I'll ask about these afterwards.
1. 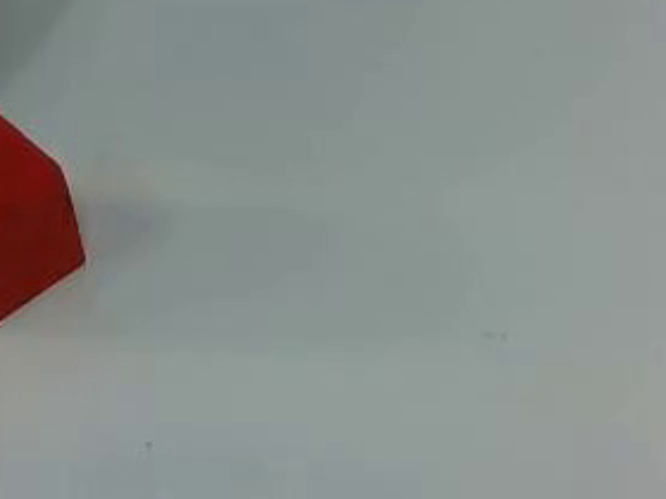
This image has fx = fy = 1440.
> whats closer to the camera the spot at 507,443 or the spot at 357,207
the spot at 507,443
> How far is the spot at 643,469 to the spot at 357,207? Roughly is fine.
0.15 metres
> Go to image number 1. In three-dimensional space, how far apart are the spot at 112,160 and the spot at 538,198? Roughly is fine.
0.16 metres
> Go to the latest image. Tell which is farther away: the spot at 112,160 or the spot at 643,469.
the spot at 112,160
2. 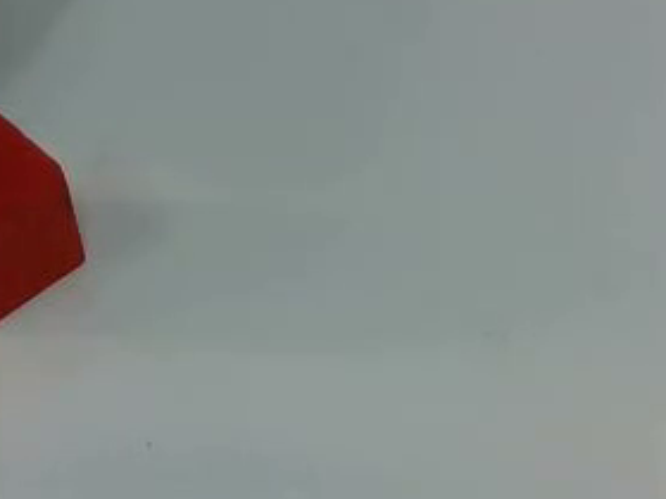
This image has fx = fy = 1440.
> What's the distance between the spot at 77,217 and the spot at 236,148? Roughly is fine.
0.07 metres
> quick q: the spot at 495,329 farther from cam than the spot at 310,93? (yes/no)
no
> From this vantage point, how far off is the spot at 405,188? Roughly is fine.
0.54 metres
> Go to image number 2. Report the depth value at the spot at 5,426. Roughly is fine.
0.47 metres
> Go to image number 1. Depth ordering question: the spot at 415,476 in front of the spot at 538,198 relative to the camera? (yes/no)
yes
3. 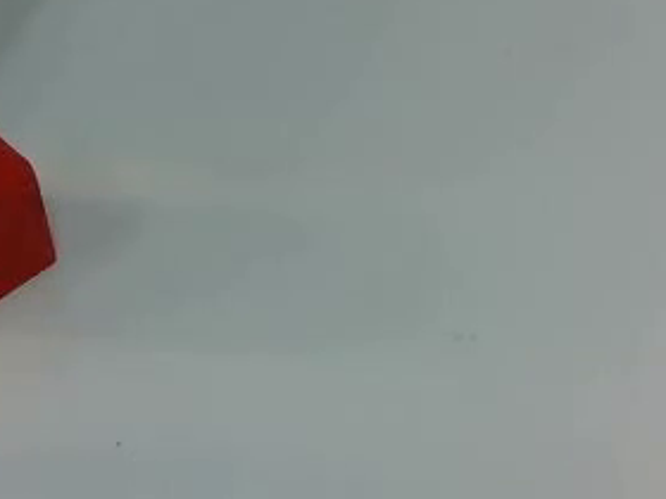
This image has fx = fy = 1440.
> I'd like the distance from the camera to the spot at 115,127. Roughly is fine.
0.57 metres
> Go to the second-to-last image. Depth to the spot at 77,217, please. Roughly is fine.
0.54 metres
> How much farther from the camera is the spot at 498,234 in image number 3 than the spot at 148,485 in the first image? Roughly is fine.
0.07 metres
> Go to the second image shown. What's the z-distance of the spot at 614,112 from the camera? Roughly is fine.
0.57 metres
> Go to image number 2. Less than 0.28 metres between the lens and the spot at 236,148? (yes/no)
no
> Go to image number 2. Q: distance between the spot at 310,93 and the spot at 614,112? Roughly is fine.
0.12 metres
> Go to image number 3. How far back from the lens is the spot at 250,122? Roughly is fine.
0.57 metres
